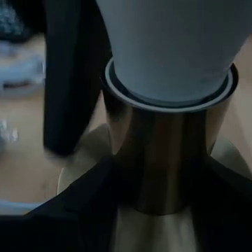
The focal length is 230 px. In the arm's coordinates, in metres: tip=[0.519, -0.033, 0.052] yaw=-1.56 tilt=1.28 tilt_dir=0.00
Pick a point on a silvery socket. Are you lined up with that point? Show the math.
Silvery socket: at (165, 161)
Spot straight below the gripper: (151, 214)
Error right in the picture ~ 0.000 m
Error up in the picture ~ -0.024 m, ignoring height (the point only appears above the landing spot because of the viewpoint)
Picture right, in the arm's axes = (cos(yaw), sin(yaw)) = (cos(-1.56), sin(-1.56)) = (0.011, -1.000)
Picture up, in the arm's axes = (-sin(yaw), cos(yaw)) = (1.000, 0.011)
Move = error right * picture right + error up * picture up = 0.000 * (0.011, -1.000) + (-0.024) * (1.000, 0.011) = (-0.024, 0.000) m
Goal = tip + move = (0.519, -0.033) + (-0.024, 0.000) = (0.495, -0.033) m
Distance to move = sqrt((-0.024)**2 + 0.000**2) = 0.024 m
Lined up (within 0.02 m)? 0.024 >= 0.02, so no
